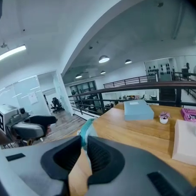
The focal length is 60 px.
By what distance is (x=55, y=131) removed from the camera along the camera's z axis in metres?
1.800

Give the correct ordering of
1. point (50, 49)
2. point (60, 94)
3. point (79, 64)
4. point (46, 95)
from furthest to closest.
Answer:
point (79, 64) > point (46, 95) > point (60, 94) > point (50, 49)

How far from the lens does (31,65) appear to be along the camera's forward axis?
5.494ft

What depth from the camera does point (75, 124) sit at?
209.9cm

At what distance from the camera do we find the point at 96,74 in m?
6.068

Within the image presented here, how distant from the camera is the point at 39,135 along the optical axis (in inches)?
3.55

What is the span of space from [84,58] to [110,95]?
4.948 metres

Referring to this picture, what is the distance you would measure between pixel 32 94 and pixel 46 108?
83.4 cm

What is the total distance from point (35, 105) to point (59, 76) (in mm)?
1656

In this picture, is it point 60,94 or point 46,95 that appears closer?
point 60,94

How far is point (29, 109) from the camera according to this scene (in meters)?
1.602

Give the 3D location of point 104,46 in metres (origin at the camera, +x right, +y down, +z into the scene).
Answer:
(0.494, -3.224, 3.499)

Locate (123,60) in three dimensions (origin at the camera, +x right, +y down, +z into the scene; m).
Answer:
(2.407, -3.363, 5.450)

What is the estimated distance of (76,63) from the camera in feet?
14.983

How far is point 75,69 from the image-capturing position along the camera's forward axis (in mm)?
5161

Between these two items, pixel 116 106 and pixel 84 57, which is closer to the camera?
pixel 116 106

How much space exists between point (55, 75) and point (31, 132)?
3449 millimetres

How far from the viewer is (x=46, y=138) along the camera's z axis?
4.661 feet

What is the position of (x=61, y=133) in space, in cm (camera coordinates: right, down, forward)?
(-119.5, 117.1, 171.6)

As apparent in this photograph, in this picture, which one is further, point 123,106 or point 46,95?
point 46,95

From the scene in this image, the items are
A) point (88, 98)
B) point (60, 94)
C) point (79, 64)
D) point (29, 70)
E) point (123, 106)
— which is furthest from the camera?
point (88, 98)

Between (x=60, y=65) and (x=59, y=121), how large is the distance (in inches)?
104.05

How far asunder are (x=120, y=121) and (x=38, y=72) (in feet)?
10.708
